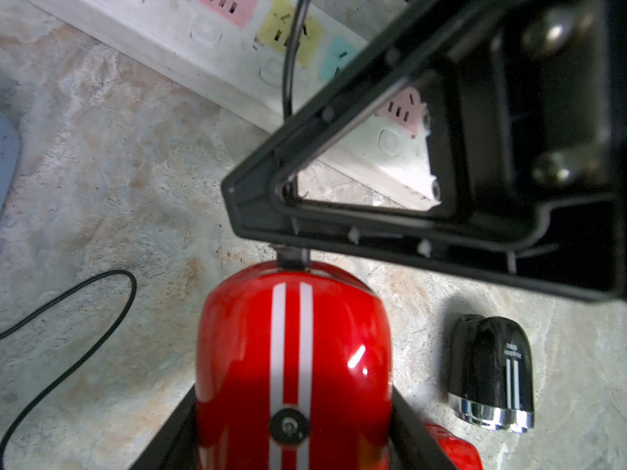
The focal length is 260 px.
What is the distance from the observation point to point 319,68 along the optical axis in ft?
0.56

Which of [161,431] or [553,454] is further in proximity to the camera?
[553,454]

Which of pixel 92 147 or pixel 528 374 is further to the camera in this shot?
pixel 528 374

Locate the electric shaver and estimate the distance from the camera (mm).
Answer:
(292, 357), 65 mm

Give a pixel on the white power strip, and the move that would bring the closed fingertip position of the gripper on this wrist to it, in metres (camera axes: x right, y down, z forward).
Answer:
(229,69), offset (-0.041, -0.141, 0.055)

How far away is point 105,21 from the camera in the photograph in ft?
0.44

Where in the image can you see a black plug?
(291,258)

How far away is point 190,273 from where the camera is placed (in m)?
0.15

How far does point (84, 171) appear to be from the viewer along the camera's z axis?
138 millimetres

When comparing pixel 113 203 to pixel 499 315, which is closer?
pixel 113 203

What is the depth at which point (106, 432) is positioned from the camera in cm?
12.6

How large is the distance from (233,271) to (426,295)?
0.475ft

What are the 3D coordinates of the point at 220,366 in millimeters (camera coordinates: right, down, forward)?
(-24, 31, 64)

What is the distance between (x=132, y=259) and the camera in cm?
14.1

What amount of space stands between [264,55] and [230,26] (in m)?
0.02

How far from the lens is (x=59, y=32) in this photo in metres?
0.14

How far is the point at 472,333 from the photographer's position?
7.50 inches

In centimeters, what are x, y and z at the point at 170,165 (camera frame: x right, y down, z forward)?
(-8.9, -4.0, 15.5)

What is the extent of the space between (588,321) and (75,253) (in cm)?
41.3

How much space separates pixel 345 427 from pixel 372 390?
0.01m
